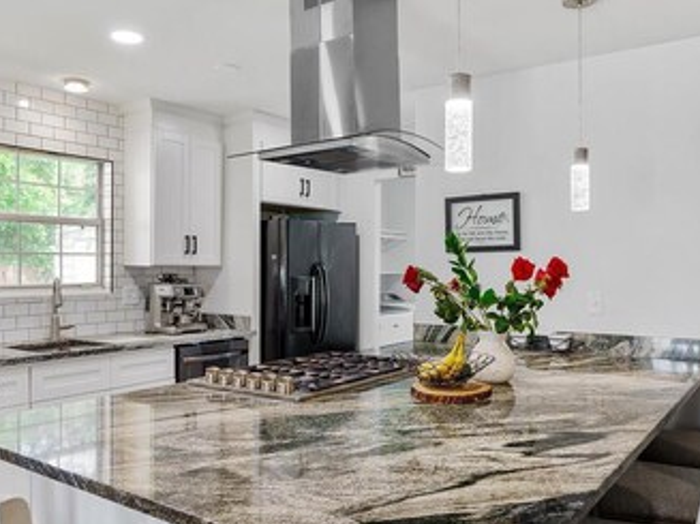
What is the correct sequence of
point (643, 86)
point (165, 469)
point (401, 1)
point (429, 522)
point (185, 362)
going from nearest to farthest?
1. point (429, 522)
2. point (165, 469)
3. point (401, 1)
4. point (643, 86)
5. point (185, 362)

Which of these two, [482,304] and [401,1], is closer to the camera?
[482,304]

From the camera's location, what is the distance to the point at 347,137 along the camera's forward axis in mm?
2195

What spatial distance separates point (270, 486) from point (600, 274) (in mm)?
2623

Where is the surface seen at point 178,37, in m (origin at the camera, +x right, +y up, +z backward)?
(-0.81, 1.06, -3.05)

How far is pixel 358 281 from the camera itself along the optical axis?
205 inches

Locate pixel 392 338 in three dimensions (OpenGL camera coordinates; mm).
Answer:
(378, -698, -6027)

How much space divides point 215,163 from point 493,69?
6.64ft

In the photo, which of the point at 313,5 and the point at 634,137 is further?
the point at 634,137

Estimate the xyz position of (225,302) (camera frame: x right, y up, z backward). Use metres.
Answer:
(-0.88, -0.29, -4.62)

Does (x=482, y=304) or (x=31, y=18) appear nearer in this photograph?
(x=482, y=304)

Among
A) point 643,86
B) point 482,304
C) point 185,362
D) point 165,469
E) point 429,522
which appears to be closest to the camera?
point 429,522

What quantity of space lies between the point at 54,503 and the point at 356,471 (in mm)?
878

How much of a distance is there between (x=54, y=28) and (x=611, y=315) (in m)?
2.99

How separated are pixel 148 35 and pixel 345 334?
8.66 feet

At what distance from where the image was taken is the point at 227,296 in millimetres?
4612

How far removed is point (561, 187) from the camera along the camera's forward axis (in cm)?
351

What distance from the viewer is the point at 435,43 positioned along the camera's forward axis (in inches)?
124

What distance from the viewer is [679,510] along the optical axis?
1889 mm

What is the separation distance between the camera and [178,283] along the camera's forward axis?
4.54m

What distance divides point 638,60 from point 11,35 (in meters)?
3.01

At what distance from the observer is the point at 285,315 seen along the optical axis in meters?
4.44

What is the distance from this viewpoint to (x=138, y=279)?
4.44 m
